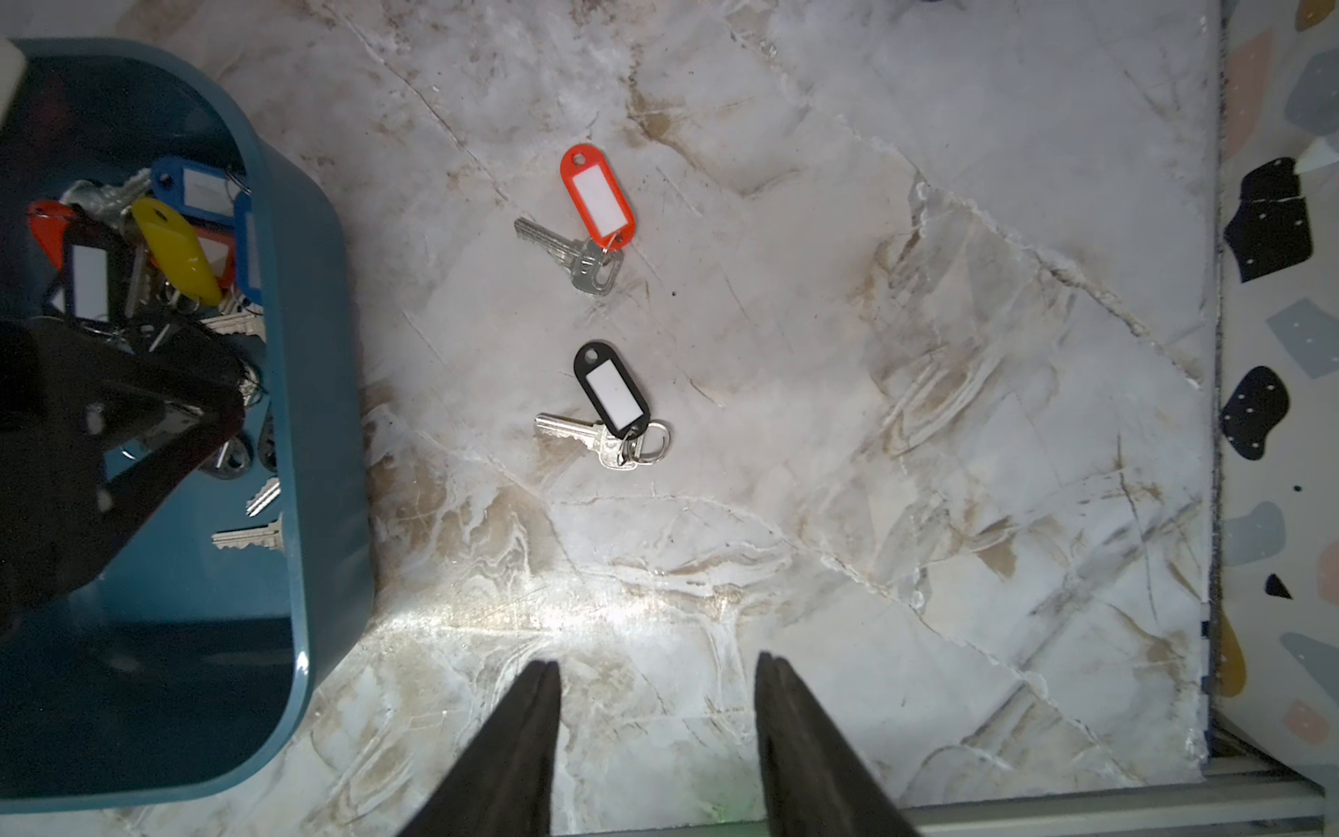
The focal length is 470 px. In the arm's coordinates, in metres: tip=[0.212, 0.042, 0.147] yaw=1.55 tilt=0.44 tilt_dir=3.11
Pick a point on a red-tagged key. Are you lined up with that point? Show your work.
Red-tagged key: at (588, 176)
Where the gripper would land: (661, 520)
Offset right in the picture ~ -0.036 m
Offset up in the picture ~ 0.153 m
Picture right, in the arm's axes = (cos(yaw), sin(yaw)) = (cos(1.55), sin(1.55)) = (0.021, 1.000)
Picture up, in the arm's axes = (-sin(yaw), cos(yaw)) = (-1.000, 0.021)
Move = offset right * picture right + offset up * picture up = -0.036 * (0.021, 1.000) + 0.153 * (-1.000, 0.021) = (-0.154, -0.033) m
Goal = tip + move = (0.212, 0.042) + (-0.154, -0.033) = (0.058, 0.009) m
Length of the move = sqrt((-0.154)**2 + (-0.033)**2) = 0.157 m
Lined up (within 0.02 m)? 0.157 >= 0.02, so no
